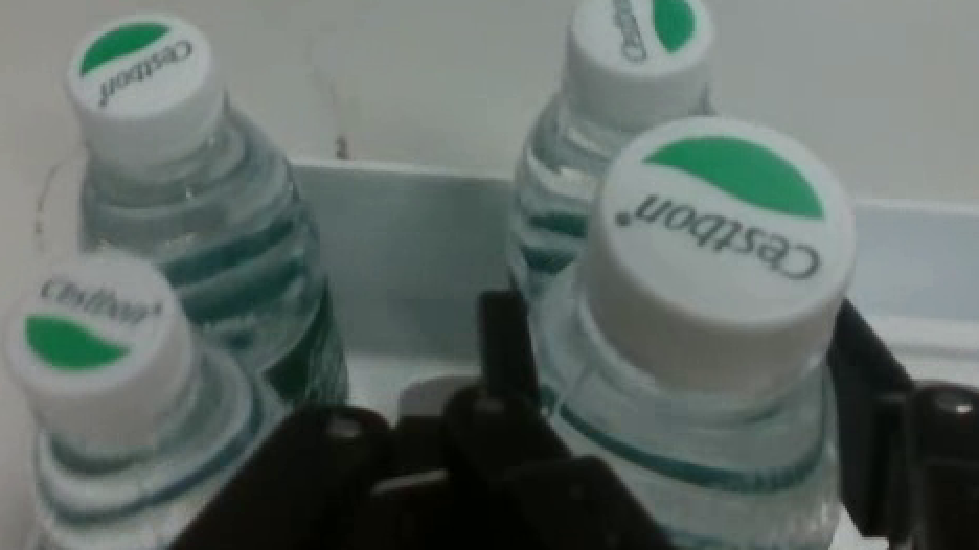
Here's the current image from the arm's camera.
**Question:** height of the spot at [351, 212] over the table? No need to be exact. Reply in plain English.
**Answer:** Relative to the table, the height of the spot at [351, 212] is 6 centimetres.

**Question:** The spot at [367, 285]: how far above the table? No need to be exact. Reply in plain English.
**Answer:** Relative to the table, the height of the spot at [367, 285] is 2 centimetres.

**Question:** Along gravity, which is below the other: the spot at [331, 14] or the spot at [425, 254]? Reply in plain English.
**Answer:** The one that's lower is the spot at [331, 14].

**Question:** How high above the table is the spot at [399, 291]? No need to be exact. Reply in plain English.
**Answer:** The spot at [399, 291] is 2 centimetres above the table.

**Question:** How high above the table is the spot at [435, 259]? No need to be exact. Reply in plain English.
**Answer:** Measured up from the table, the spot at [435, 259] is at 4 centimetres.

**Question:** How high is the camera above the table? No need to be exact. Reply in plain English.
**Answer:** The camera is 39 centimetres above the table.

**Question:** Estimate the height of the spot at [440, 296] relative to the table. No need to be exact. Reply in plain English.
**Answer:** Relative to the table, the height of the spot at [440, 296] is 2 centimetres.

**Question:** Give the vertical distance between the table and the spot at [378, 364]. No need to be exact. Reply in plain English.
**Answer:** Relative to the table, the height of the spot at [378, 364] is 0 centimetres.

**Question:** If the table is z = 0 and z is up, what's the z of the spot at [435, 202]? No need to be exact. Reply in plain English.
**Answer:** Measured up from the table, the spot at [435, 202] is at 7 centimetres.

